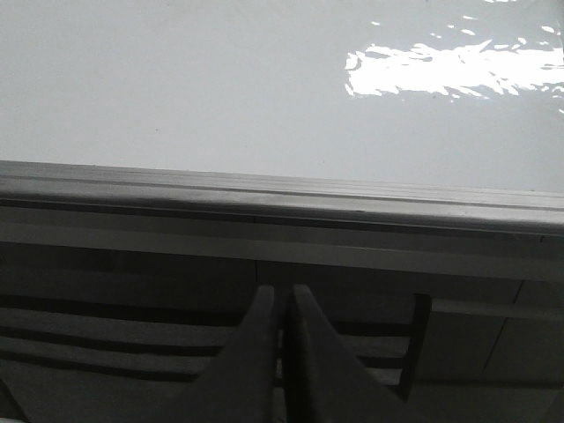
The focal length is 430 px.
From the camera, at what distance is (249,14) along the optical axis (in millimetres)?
266

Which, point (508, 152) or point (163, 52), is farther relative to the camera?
point (163, 52)

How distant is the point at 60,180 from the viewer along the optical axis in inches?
9.52

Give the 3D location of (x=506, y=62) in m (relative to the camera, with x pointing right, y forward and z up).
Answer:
(0.126, 0.248, 0.075)

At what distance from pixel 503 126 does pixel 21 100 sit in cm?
28.1

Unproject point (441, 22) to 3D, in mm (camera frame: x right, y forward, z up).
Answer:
(92, 255, 100)

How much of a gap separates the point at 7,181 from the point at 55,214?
3.1 centimetres

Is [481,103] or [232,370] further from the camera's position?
[481,103]

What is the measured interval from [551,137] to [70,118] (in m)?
0.273

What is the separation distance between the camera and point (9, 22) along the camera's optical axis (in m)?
0.276

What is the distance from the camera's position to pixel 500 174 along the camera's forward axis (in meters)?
0.237

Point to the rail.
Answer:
[282, 198]

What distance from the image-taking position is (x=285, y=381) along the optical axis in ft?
0.340

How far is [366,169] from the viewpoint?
0.243 meters

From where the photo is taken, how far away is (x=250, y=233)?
25.0 centimetres

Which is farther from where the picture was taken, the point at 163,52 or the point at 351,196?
the point at 163,52

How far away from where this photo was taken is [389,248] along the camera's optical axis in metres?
0.248

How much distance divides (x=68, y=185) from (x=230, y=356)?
0.196 m
